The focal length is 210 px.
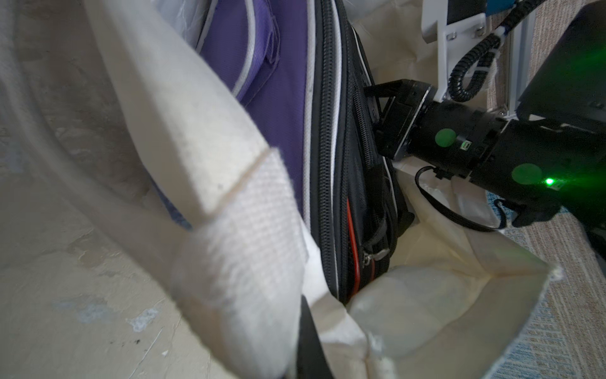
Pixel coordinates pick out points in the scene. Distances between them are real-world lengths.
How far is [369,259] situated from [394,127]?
0.116 m

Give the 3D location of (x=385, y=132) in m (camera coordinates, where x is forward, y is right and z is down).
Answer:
(0.204, 0.085, -0.048)

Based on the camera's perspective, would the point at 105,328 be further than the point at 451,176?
No

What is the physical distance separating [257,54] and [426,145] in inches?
6.36

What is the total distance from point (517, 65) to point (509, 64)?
0.049 feet

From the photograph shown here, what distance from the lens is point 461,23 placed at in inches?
7.07

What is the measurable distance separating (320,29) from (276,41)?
0.088ft

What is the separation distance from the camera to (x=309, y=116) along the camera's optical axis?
4.85 inches

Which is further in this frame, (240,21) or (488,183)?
(488,183)

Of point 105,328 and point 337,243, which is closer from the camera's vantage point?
point 337,243

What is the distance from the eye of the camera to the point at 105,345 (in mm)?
160

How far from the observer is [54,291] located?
148 millimetres

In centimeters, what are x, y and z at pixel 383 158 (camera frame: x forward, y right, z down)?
(20.7, 8.5, -2.5)

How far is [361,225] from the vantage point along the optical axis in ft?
0.552

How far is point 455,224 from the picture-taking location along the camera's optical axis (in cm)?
21.3

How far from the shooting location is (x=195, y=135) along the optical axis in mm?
51

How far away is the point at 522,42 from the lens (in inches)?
17.33

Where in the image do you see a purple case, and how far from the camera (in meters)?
(278, 81), 0.125 meters
